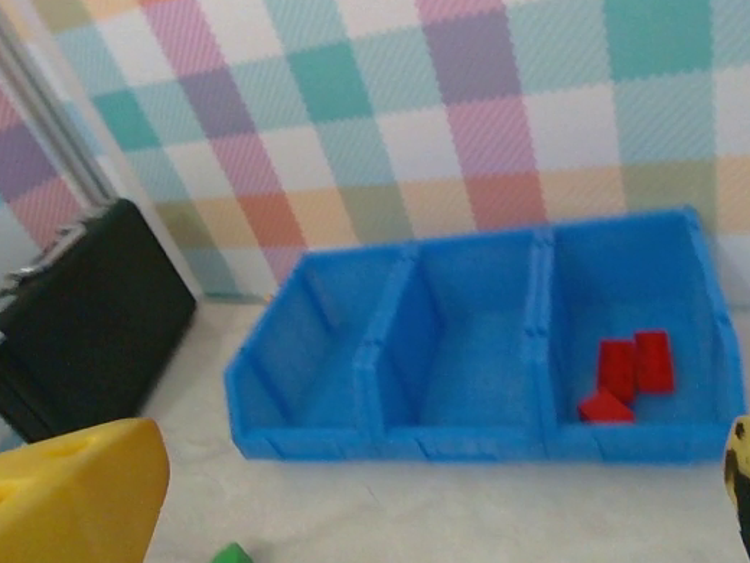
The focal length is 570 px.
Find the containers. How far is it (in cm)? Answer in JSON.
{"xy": [416, 441], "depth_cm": 49.5}
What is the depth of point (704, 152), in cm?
54.3
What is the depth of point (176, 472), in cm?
61.2
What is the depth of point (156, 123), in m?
0.775
